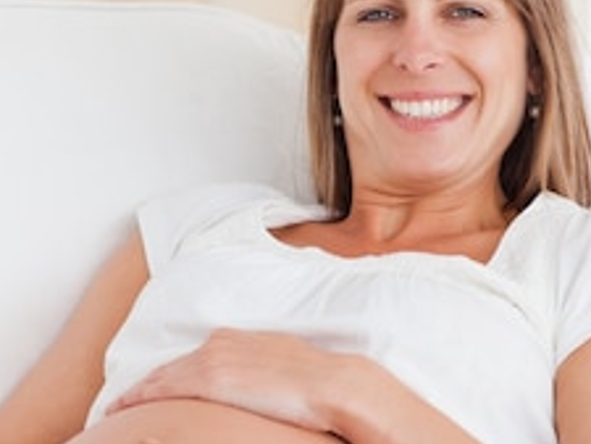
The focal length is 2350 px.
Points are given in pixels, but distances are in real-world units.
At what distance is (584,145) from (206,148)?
1.08 feet

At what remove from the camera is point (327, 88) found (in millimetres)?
2022

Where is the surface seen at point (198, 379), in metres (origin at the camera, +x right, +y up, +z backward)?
(-0.07, -0.11, -1.71)

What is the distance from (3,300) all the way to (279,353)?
0.28 metres

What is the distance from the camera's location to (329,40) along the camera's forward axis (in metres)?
2.01

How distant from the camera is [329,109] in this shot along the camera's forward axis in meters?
2.02

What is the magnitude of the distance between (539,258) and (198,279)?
0.26m

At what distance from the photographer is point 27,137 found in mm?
1928

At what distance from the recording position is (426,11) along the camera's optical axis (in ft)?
6.19

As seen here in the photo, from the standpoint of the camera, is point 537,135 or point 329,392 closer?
point 329,392

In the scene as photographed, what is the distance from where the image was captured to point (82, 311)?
1.89 metres

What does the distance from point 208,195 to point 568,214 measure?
31 cm

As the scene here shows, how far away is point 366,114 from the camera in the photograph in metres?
1.92

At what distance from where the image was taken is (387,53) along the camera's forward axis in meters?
1.90

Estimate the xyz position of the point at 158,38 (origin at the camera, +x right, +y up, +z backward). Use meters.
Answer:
(-0.12, 0.16, -2.09)

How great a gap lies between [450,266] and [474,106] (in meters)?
0.16

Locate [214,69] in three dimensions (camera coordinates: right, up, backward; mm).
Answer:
(-72, 135, -2086)

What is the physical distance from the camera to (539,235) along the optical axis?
1804 mm

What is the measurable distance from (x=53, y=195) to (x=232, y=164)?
20 centimetres
